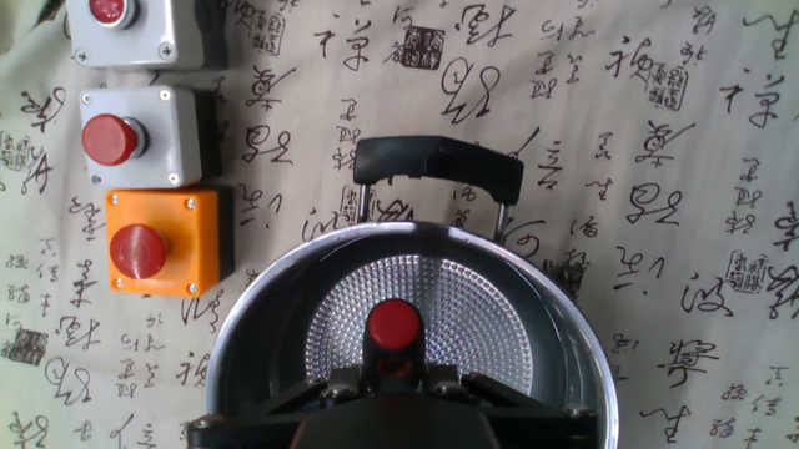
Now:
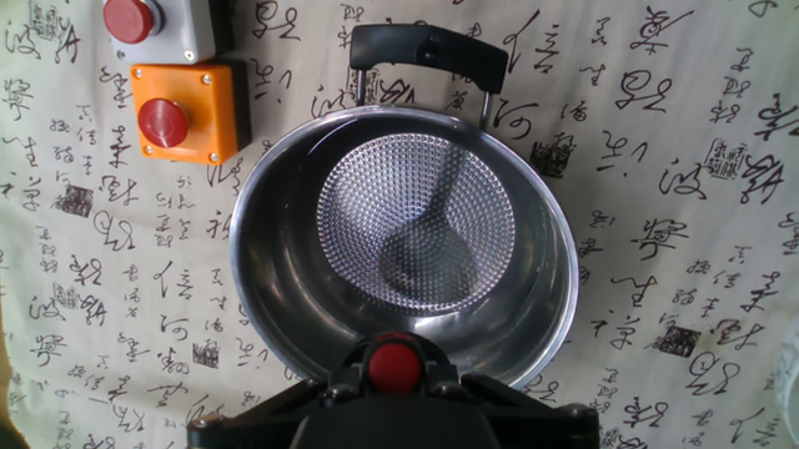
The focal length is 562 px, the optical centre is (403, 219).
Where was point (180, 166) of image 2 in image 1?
[151, 302]
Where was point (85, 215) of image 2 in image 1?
[35, 363]
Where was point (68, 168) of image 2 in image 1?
[21, 310]
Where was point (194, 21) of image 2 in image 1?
[181, 143]
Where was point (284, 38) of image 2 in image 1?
[275, 161]
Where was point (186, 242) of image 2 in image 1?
[152, 391]
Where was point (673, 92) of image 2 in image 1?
[684, 205]
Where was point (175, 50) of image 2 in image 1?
[158, 173]
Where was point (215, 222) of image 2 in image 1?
[187, 366]
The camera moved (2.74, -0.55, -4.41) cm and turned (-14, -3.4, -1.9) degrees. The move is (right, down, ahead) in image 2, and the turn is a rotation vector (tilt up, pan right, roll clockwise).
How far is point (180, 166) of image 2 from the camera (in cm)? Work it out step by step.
Match in image 1: (151, 302)
Lens distortion: small
With the camera's turn undone = (151, 302) rotated by (14, 3.4, 1.9) degrees = (191, 156)
Disparity in x = 191 - 180 = 11 px
Pixels from centre = 191 - 403 = -212 px
Depth = (focal length · move right - pixels from centre · move ahead) / disparity = (562 · 2.74 - (-212) · (-4.41)) / 11 = (1539.88 - 934.92) / 11 = 604.96 / 11 = 55.0 cm
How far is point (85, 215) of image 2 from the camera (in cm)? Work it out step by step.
Match in image 1: (35, 363)
Lens distortion: small
With the camera's turn undone = (35, 363) rotated by (14, 3.4, 1.9) degrees = (88, 209)
Disparity in y = 209 - 215 = -6 px, too small to triangulate
Depth ≈ 59.5 cm
